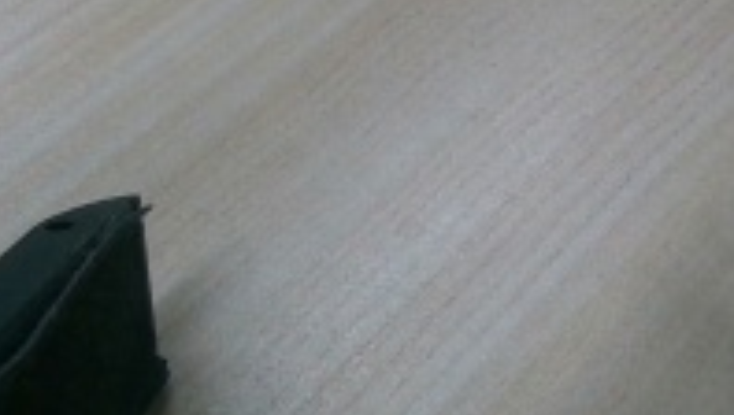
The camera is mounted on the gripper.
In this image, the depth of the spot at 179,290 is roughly 0.111 meters.
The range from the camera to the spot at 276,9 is 0.133 meters.
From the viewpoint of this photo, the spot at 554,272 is 0.111 meters away.
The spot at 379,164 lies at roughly 0.119 meters from the camera.
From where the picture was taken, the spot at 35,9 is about 0.134 meters away.
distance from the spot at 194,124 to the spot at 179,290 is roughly 0.027 meters
